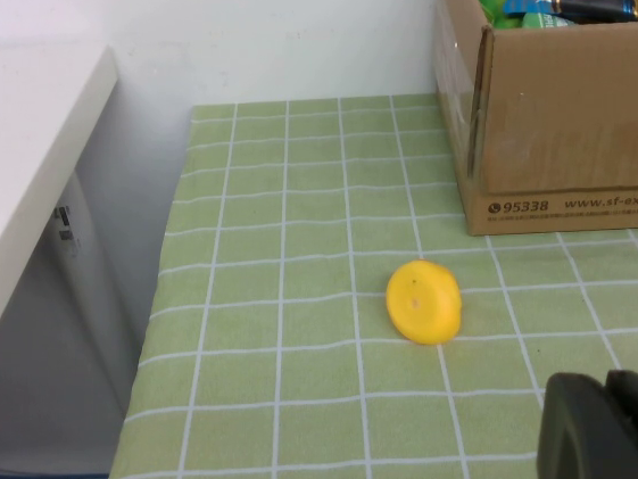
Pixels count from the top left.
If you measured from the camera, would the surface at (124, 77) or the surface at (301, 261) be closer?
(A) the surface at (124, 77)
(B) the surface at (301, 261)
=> B
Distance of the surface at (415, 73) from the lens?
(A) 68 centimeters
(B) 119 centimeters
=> A
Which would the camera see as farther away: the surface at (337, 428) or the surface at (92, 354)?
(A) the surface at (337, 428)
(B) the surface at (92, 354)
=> B
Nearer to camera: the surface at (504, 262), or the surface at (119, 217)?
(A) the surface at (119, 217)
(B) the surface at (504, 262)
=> B
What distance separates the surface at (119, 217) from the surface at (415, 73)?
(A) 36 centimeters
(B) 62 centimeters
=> A
